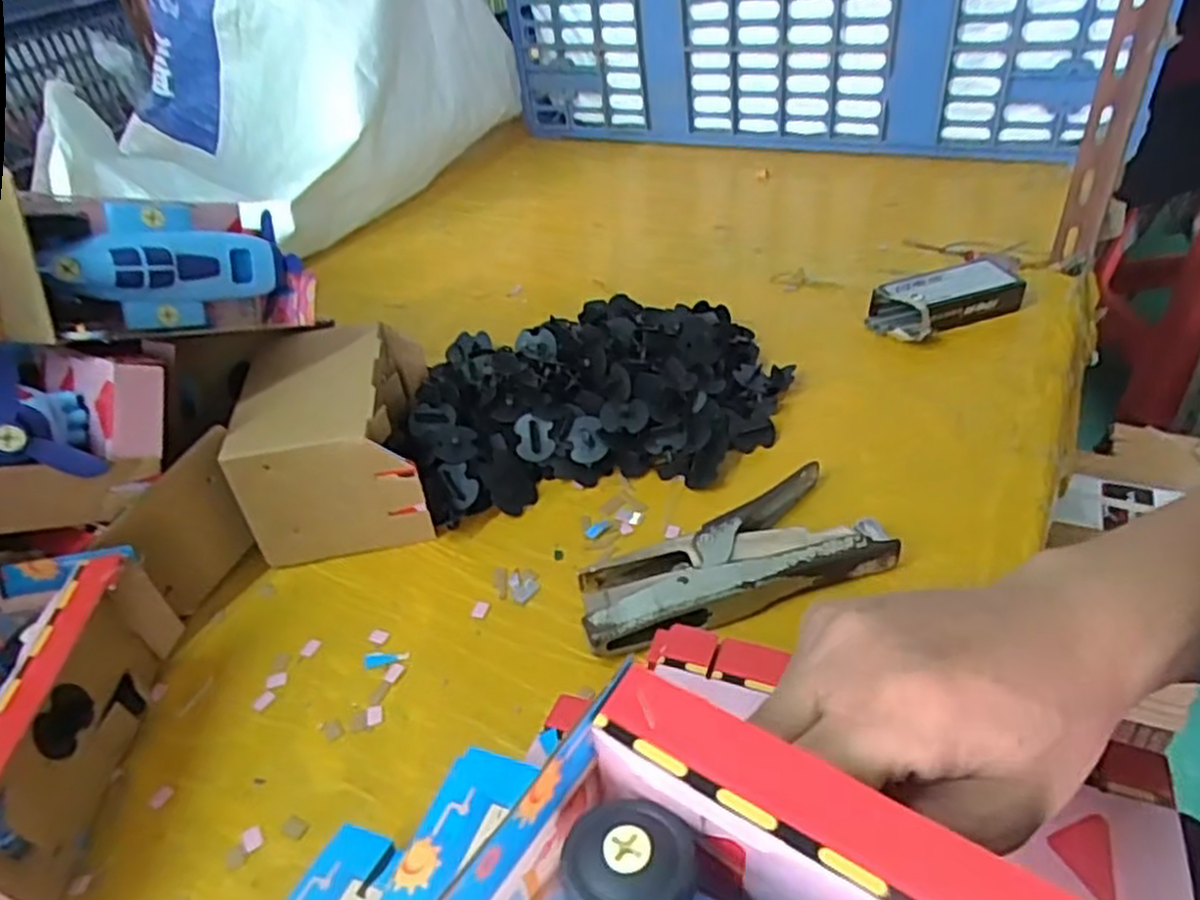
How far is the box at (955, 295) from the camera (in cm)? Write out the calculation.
Edges: (865, 322), (1025, 282)
True size ≈ 13.9 cm
Apparent size = √((1025 - 865)² + (322 - 282)²) = 165 px
Focal length ≈ 760 px
Depth = focal length × true size / apparent size = 760 × 13.9 / 165 = 64.0 cm
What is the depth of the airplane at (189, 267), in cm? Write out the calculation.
Edges: (37, 268), (305, 268)
True size ≈ 17.0 cm
Apparent size = 305 - 37 = 268 px
Depth = focal length × true size / apparent size = 760 × 17.0 / 268 = 48.2 cm
